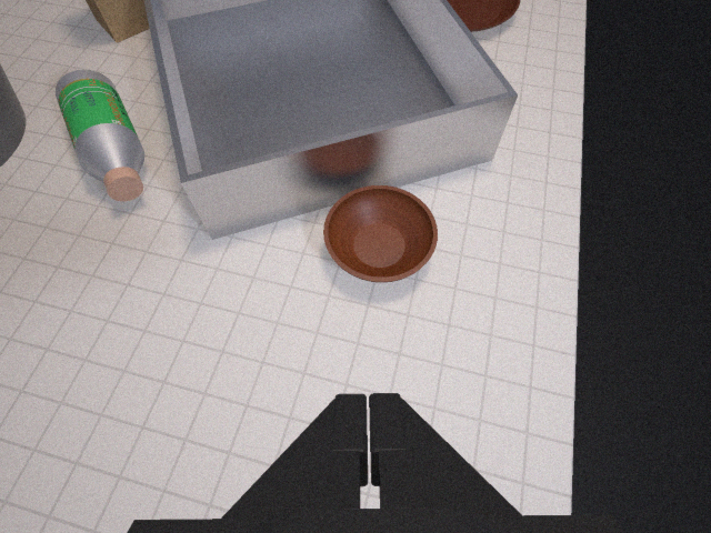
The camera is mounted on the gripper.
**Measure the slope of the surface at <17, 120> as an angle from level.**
77 deg

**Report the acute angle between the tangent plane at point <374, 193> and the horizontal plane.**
59 deg

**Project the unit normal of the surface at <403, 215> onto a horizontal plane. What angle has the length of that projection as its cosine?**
48 deg

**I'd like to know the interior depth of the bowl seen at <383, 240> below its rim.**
24 mm

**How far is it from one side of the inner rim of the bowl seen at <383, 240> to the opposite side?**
89 mm

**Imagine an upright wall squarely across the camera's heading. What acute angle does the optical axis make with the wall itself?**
28 deg

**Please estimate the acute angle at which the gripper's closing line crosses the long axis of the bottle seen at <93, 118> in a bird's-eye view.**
61 deg

